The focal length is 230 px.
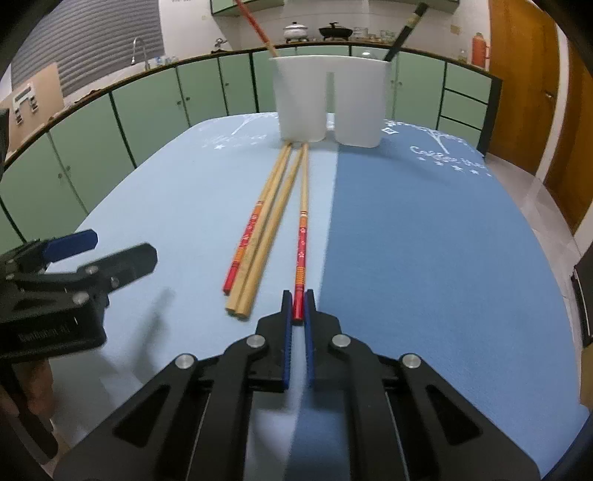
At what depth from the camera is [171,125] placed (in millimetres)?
1211

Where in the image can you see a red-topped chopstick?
(256,25)

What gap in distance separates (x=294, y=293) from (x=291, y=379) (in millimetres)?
51

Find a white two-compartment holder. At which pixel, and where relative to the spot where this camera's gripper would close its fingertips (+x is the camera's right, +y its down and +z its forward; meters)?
(359,101), offset (0.074, -0.207, 0.102)

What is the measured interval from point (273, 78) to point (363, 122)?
0.420 ft

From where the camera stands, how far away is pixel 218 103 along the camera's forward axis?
1500 mm

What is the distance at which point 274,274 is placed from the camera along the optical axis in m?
0.144

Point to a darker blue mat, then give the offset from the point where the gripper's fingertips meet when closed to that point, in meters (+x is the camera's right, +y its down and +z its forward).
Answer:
[426,240], offset (0.098, -0.038, 0.027)

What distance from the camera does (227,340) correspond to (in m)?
0.114

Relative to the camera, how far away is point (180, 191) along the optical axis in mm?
225

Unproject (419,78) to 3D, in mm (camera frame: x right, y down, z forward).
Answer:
(889, -1196, 1153)

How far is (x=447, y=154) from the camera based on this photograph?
0.268 meters

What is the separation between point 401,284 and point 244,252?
0.106 m

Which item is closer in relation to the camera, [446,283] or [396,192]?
[446,283]

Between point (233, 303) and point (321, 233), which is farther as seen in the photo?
point (321, 233)

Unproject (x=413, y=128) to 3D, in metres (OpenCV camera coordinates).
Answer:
(0.212, -0.208, 0.340)

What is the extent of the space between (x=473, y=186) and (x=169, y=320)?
330 millimetres

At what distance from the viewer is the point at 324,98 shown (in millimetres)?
242

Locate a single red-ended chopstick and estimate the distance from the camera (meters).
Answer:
[302,236], 0.161 meters

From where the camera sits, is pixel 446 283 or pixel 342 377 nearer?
pixel 342 377

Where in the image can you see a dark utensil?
(406, 32)

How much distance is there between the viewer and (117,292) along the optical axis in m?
0.135
